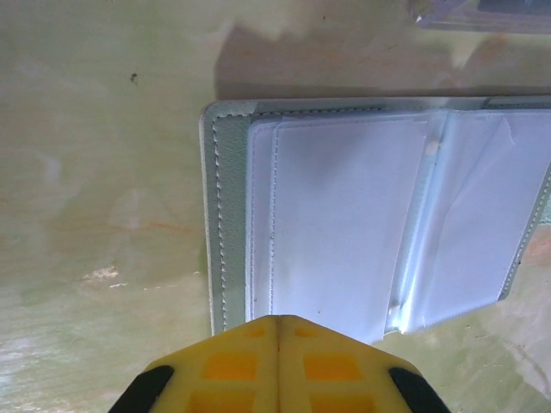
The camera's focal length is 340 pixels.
### What is the Euclidean distance between the spot at x=9, y=279 and the card holder located at x=344, y=224?
About 9.5 cm.

### Please give distance of the spot at x=470, y=133 from the spot at x=270, y=142.
Somewhere around 7.6 cm.

### Tell me if the spot at x=73, y=83 is farther away than the spot at x=470, y=133.
No

### distance from camera to the spot at x=394, y=373?
I'd estimate 6.2 cm.

